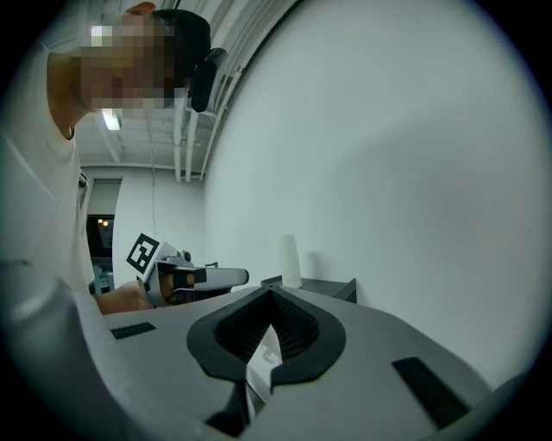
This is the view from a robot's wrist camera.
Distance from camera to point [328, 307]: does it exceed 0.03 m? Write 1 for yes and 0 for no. 1
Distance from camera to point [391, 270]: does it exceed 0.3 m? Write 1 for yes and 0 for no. 0
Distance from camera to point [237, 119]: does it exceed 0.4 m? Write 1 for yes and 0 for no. 1
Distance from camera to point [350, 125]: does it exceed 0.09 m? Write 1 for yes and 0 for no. 1
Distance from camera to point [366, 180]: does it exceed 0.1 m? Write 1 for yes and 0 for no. 1
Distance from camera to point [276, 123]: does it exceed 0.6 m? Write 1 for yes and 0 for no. 0
